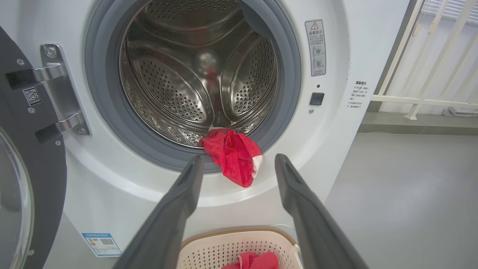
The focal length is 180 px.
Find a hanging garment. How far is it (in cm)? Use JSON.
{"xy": [240, 158], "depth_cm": 33.3}
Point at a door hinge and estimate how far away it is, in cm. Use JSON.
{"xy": [60, 93], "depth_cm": 24.5}
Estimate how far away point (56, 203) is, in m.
0.247
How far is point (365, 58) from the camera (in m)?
0.266
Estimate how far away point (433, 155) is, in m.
0.982
